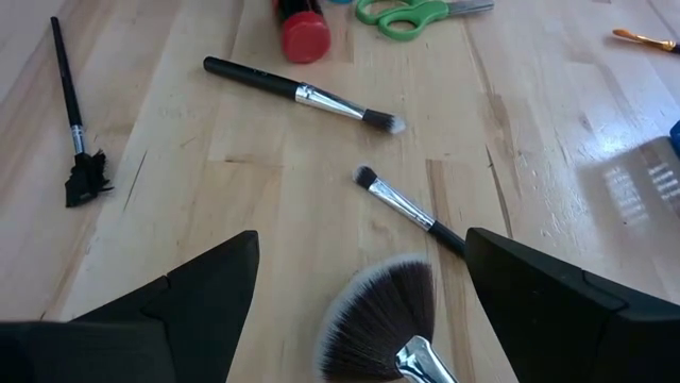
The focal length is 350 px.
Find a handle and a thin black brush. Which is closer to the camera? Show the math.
Handle: at (247, 75), depth: about 22.4 cm
Thin black brush: at (86, 184), depth: about 17.6 cm
Depths: 17.6 < 22.4
Answer: thin black brush
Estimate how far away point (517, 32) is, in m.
0.30
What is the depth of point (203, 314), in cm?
7.1
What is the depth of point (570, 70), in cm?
28.1
